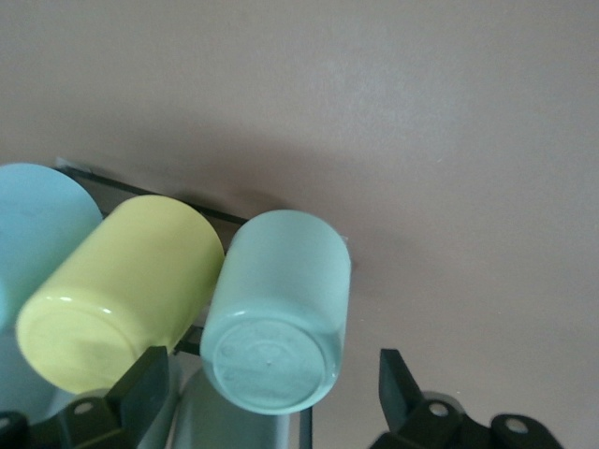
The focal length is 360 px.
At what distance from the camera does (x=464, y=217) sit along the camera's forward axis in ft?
0.953

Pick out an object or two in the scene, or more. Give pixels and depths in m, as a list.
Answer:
- yellow cup (123, 299): 0.138 m
- rack (223, 217): 0.292 m
- mint green cup (282, 310): 0.142 m

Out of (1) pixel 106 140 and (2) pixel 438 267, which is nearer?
(1) pixel 106 140

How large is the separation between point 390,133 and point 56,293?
0.231 metres

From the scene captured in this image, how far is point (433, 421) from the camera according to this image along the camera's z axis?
100 millimetres

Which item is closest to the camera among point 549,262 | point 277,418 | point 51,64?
point 277,418

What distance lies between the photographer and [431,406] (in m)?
0.106

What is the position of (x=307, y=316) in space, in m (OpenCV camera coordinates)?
(0.002, 0.036, 0.144)

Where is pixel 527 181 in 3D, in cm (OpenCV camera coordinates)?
(17.7, -3.5, 28.2)

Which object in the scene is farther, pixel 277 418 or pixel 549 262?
pixel 549 262

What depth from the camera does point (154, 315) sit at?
0.144 m

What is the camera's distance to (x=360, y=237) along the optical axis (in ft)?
0.972

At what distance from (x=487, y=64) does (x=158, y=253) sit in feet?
0.837

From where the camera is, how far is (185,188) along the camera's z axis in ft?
0.943

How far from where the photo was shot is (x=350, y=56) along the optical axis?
25.9 cm

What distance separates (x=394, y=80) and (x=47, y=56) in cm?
25.4

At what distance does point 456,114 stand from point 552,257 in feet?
0.484

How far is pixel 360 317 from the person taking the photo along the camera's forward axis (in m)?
0.317
